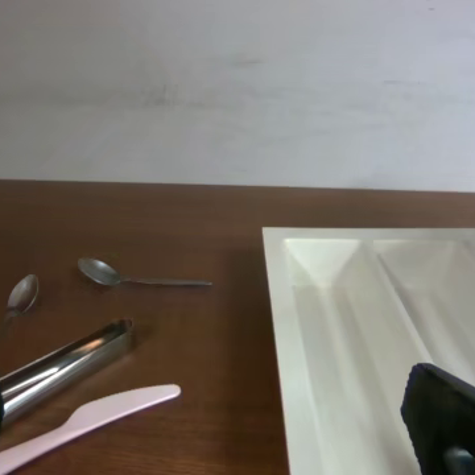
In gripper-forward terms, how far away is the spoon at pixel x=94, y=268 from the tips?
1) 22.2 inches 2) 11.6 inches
2
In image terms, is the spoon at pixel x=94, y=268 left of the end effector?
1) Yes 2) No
1
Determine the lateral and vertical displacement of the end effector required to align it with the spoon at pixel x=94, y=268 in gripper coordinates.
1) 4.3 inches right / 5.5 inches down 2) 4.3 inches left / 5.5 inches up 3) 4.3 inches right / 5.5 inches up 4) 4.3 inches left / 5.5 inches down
4
